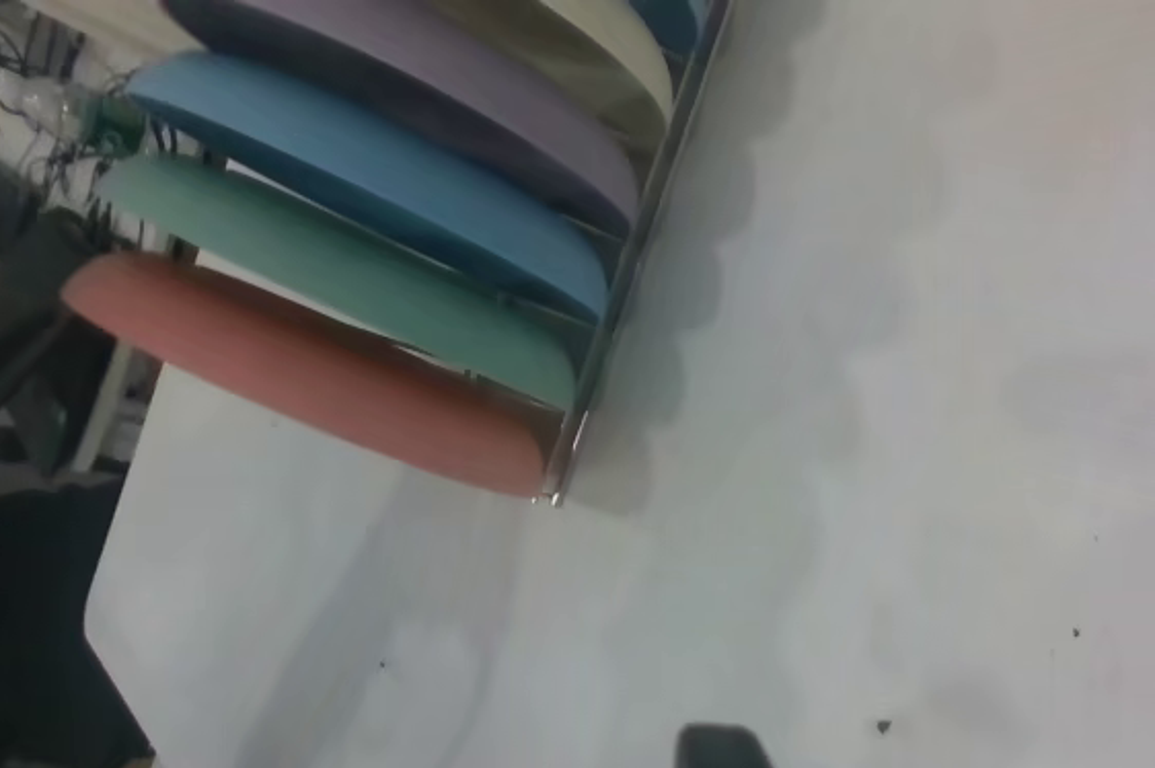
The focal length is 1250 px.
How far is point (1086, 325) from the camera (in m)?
0.362
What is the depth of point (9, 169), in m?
2.175
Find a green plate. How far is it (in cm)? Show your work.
Position in the image: (336, 267)
Edge pixels: (122, 164), (574, 385)
Span in pixels = √((574 − 122)² + (385 − 164)²) = 503 px
Real span ≈ 17.8 cm
Depth = focal length × real span / span in pixels = 1250 × 17.8 / 503 = 44.2 cm
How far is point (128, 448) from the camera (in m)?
1.494
